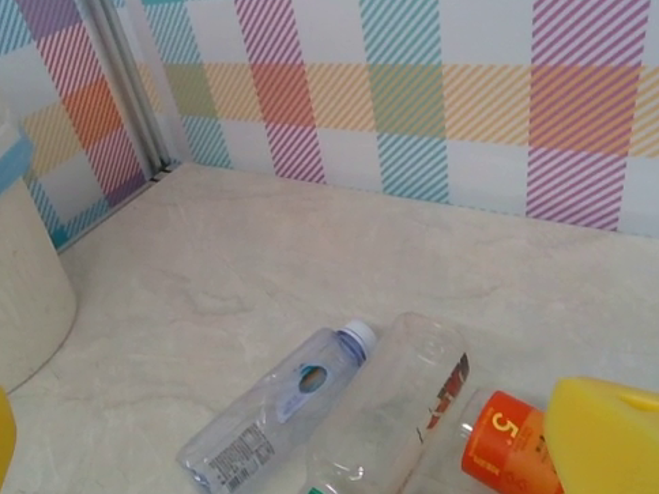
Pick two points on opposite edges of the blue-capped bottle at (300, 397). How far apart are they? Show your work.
Actual size ≈ 18.0 cm
Edges: (199, 485), (375, 333)
Apparent size = √((375 - 199)² + (485 - 333)²) = 233 px
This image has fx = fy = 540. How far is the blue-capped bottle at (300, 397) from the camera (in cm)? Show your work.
Distance = focal length · actual size / apparent size = 540 · 18.0 / 233 = 41.7 cm
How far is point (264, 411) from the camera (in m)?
0.384
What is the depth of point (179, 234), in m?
0.708
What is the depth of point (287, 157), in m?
0.766
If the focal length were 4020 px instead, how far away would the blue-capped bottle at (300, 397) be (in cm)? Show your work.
Distance = focal length · actual size / apparent size = 4020 · 18.0 / 233 = 310.6 cm
